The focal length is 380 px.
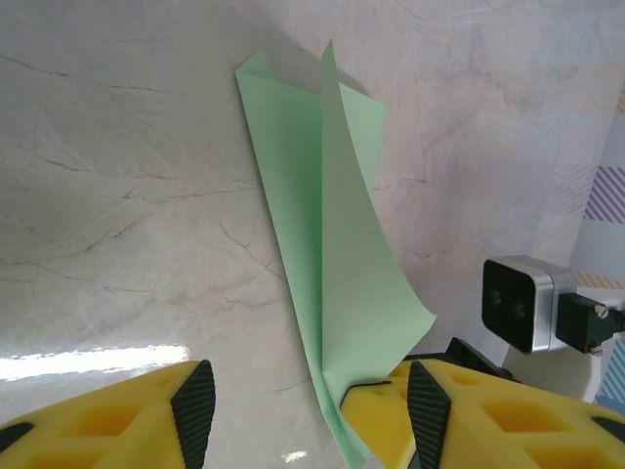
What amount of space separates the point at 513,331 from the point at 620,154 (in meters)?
0.592

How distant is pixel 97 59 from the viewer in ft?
0.339

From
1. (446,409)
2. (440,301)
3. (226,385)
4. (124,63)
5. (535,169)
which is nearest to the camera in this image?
(446,409)

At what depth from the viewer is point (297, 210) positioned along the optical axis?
0.167 meters

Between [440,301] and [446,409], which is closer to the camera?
[446,409]

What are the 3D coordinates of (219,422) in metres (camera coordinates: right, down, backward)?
(-0.038, 0.080, -0.163)

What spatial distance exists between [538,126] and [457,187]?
155 mm

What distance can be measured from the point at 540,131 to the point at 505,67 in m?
0.115

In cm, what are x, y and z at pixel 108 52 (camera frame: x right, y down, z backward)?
(-5.5, -5.1, -10.5)

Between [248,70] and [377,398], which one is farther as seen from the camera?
[377,398]

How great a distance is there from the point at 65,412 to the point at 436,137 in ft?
0.734

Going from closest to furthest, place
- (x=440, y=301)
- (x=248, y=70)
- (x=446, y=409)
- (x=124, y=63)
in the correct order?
(x=446, y=409) → (x=124, y=63) → (x=248, y=70) → (x=440, y=301)

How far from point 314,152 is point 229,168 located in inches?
1.68

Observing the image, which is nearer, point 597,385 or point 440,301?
point 597,385

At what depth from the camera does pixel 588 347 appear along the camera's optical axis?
0.166 m

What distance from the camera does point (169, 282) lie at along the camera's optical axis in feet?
0.435

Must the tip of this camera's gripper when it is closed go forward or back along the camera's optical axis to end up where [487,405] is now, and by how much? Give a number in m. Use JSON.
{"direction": "back", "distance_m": 0.024}

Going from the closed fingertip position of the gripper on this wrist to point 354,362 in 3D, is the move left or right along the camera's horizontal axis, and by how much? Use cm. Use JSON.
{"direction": "right", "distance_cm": 2.2}

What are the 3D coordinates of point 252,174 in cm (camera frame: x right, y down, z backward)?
(-2.1, -2.3, -14.6)

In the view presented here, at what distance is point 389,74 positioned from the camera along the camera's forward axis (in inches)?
7.42

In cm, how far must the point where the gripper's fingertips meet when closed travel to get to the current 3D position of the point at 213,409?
2.5

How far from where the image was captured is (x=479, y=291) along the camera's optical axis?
1.114 ft

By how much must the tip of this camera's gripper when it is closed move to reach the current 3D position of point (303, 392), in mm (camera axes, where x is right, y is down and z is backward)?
(-3, 46, -105)

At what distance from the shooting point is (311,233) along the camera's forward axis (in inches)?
6.90

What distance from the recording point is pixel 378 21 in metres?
0.175

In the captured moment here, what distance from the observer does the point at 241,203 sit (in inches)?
5.76

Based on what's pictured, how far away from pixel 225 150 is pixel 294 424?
14.5 centimetres
